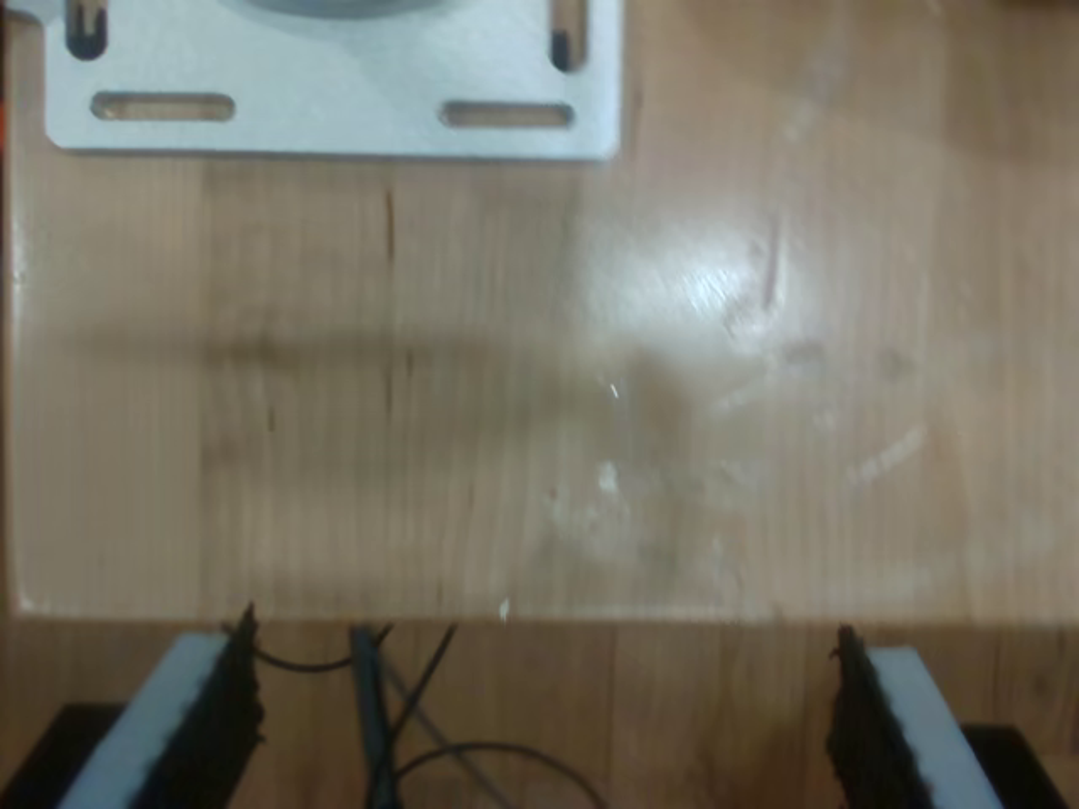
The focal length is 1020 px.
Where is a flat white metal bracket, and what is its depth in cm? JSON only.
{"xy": [338, 85], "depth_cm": 22.7}
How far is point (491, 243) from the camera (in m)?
0.239
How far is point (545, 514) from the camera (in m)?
0.245
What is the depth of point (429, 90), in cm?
23.0
